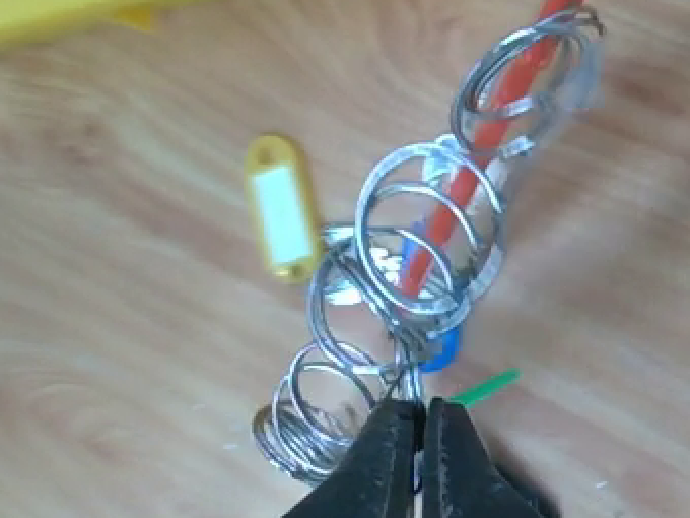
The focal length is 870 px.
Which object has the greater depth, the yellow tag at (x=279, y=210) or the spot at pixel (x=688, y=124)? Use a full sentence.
When the yellow tag at (x=279, y=210) and the spot at pixel (x=688, y=124) are compared by camera distance, the farther is the yellow tag at (x=279, y=210).

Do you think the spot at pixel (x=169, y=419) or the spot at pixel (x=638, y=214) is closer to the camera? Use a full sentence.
Out of the spot at pixel (x=169, y=419) and the spot at pixel (x=638, y=214), closest to the camera is the spot at pixel (x=638, y=214).

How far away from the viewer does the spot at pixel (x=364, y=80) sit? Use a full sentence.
By my estimate, the spot at pixel (x=364, y=80) is 27.6 cm from the camera.

